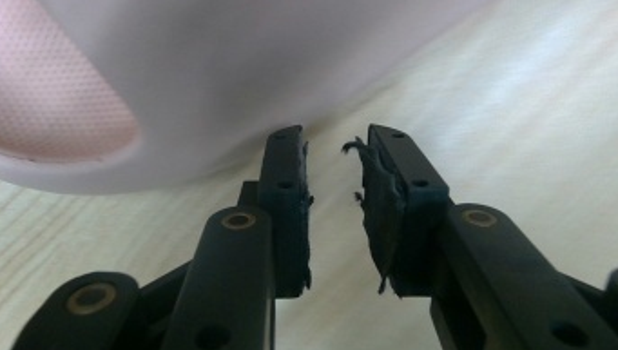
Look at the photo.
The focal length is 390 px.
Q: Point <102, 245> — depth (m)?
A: 0.142 meters, roughly.
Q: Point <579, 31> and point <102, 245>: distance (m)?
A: Roughly 0.182 meters.
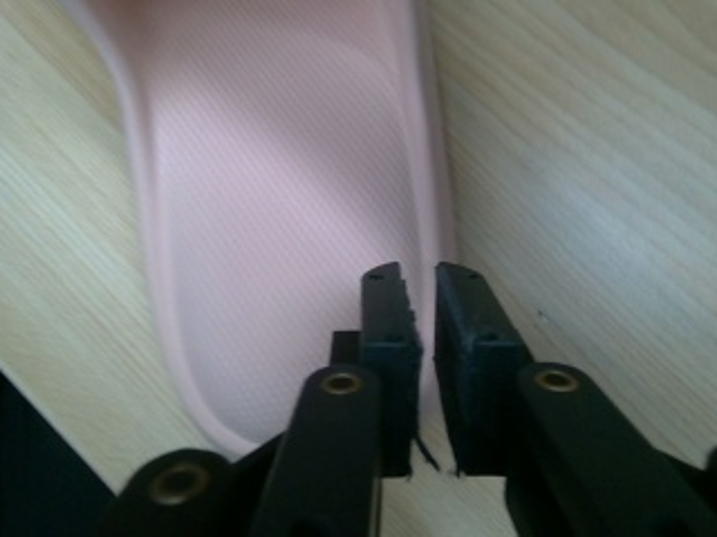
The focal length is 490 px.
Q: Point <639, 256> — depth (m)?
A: 0.152 meters, roughly.
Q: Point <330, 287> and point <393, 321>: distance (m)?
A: Roughly 0.067 meters.
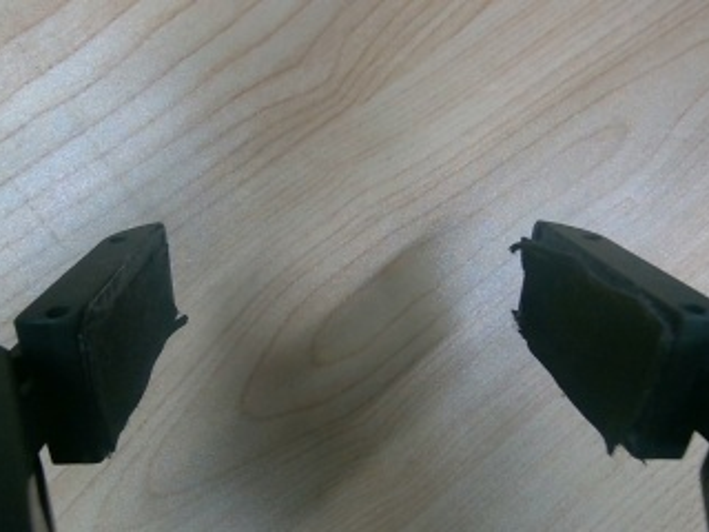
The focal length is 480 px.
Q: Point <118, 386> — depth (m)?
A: 0.073 meters, roughly.
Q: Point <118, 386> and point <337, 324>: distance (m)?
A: Roughly 0.059 meters.
